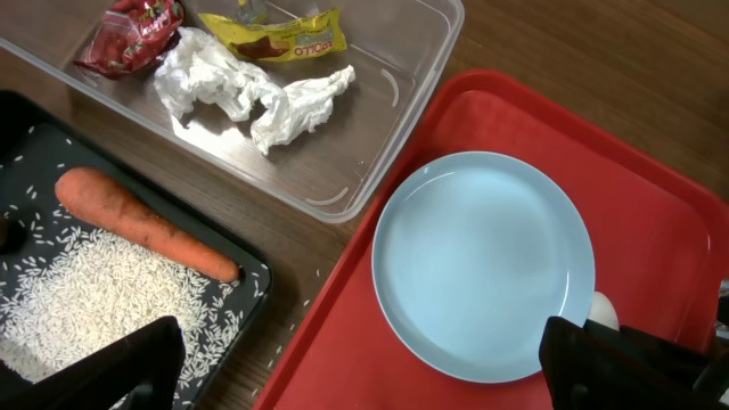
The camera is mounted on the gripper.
Input: Determine whether the carrot at 92,195 is within 20 centimetres of the end-effector fingertips. Write 1 for yes and 0 for no.
Output: 0
Input: In the direction the gripper is pointing, how far off is the black tray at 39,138, in cm? Leave out the unit.
Output: 23.6
Input: Where does the black tray sit, left or right, with respect to the gripper?
Output: left
Input: Going 40 centimetres along the direction the fingers point: short of the plate at 484,261 still? Write 1 for yes and 0 for no.
Output: 0
Input: Is the plate at 484,261 positioned to the left or right of the gripper in this frame?
Output: right
